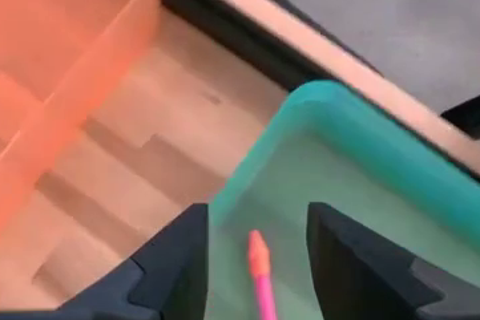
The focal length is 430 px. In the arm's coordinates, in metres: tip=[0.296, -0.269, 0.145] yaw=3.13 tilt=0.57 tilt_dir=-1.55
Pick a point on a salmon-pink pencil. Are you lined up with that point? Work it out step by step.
Salmon-pink pencil: pixel (259, 252)
Where the gripper would land: (247, 231)
Offset right in the picture ≈ 0.007 m
Offset up in the picture ≈ -0.012 m
Picture right, in the arm's axes = (cos(yaw), sin(yaw)) = (cos(3.13), sin(3.13)) = (-1.000, 0.012)
Picture up, in the arm's axes = (-sin(yaw), cos(yaw)) = (-0.012, -1.000)
Move = offset right · picture right + offset up · picture up = 0.007 · (-1.000, 0.012) + (-0.012) · (-0.012, -1.000) = (-0.007, 0.012) m
Target = tip + move = (0.296, -0.269) + (-0.007, 0.012) = (0.289, -0.257) m
Length of the move = √((-0.007)² + 0.012²) = 0.014 m
Lined up (within 0.02 m)? 0.014 < 0.02, so yes
